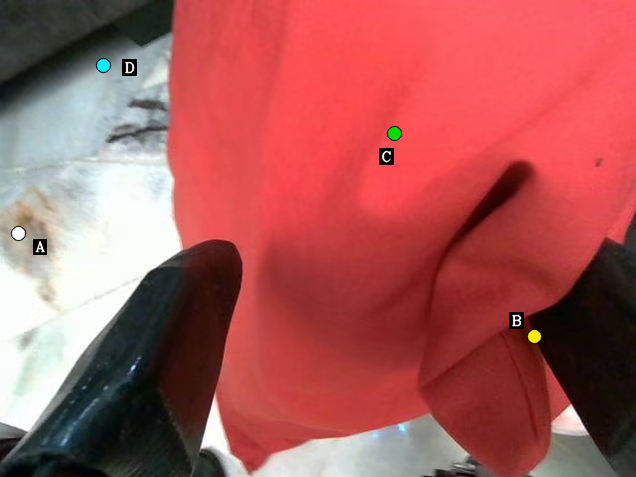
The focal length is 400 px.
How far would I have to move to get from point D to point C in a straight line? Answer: Around 88.6 centimetres
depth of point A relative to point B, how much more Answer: Around 61.3 centimetres
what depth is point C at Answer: Around 7.7 centimetres
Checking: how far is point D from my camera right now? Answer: Around 78.4 centimetres
